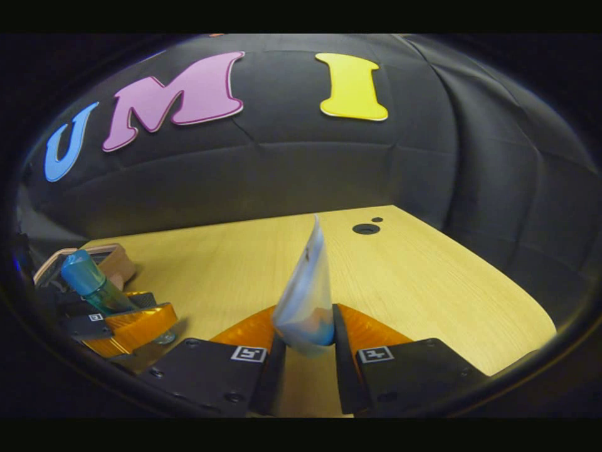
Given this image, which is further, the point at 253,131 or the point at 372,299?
the point at 253,131

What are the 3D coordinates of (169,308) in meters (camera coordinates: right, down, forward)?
(-0.146, 0.097, 0.147)

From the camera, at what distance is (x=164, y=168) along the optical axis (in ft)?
1.146

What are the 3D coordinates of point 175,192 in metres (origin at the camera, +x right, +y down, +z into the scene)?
(-0.322, -0.106, 0.398)

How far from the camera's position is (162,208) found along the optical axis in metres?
0.418

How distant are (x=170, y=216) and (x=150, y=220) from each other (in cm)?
8.5

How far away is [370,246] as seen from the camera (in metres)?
0.323

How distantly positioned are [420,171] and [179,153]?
0.647 m

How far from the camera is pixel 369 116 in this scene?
349mm

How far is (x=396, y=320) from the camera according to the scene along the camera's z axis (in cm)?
16.3

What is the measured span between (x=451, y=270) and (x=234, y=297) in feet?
1.108

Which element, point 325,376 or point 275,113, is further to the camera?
point 275,113

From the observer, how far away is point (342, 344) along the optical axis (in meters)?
0.077

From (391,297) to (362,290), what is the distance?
1.56 inches

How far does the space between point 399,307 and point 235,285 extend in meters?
0.230

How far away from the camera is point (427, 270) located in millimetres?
233

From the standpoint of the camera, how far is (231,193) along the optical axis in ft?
1.428

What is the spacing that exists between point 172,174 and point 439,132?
2.484 ft

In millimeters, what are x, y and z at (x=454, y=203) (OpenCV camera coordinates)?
(571, -116, 521)

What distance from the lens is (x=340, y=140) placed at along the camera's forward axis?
38.6 cm

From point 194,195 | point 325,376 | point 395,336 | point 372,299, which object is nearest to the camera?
point 395,336

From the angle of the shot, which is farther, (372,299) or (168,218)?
(168,218)

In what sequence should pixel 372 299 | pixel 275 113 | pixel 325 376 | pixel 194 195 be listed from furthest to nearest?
pixel 194 195 > pixel 275 113 > pixel 372 299 > pixel 325 376
